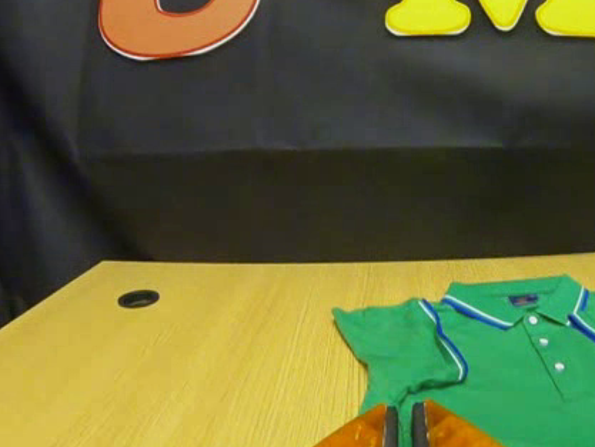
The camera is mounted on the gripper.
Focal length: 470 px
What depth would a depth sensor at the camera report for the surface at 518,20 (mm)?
roughly 481 mm
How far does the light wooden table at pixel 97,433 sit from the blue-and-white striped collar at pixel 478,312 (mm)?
roughly 373 mm
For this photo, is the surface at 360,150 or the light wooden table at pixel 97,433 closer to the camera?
the light wooden table at pixel 97,433
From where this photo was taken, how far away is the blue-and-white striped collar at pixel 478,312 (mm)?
roughly 419 mm
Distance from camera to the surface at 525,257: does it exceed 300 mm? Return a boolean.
true
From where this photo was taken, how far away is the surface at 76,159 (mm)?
roughly 637 mm
